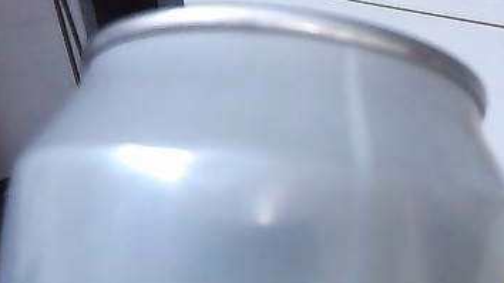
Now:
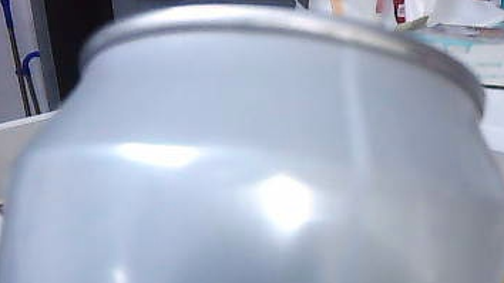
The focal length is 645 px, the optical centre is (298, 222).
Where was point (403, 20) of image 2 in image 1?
out of view
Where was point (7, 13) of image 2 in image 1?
out of view
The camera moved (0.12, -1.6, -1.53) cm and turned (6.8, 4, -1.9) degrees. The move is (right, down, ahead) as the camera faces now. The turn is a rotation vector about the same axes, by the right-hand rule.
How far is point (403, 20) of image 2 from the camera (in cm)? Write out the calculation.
Same point in image 1: out of view, so can't triangulate
Depth ≈ 68.2 cm
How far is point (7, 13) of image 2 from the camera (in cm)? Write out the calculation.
Same point in image 1: out of view, so can't triangulate
Depth ≈ 207.6 cm
